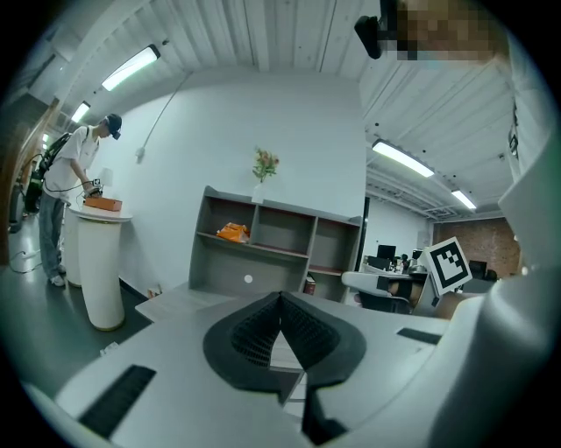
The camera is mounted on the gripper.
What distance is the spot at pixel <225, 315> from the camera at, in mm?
Looks like 66 mm.

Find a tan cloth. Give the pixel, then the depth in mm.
I don't see the tan cloth anywhere in the frame.

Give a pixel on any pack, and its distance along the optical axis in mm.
<232, 231>, 665 mm

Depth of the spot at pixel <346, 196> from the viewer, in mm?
Around 813 mm.

